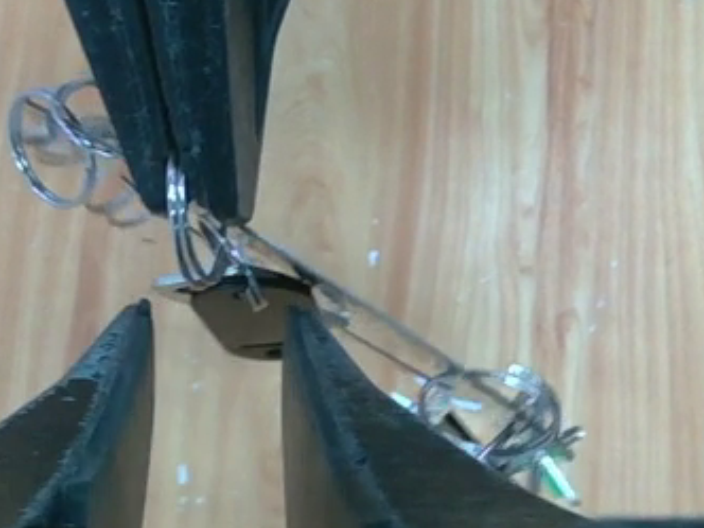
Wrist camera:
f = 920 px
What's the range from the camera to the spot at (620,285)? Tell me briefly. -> The spot at (620,285) sits about 0.392 metres away.
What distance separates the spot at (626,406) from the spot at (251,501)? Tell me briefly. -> It comes to 0.158 metres.
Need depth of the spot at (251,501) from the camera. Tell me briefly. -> Close to 0.394 metres.
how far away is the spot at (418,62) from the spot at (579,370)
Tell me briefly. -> Best guess: 0.149 metres.
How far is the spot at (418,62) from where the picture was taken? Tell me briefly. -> Depth: 0.415 metres.
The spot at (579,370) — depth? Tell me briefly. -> That's 0.389 metres.
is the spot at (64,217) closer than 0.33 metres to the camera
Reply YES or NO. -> NO
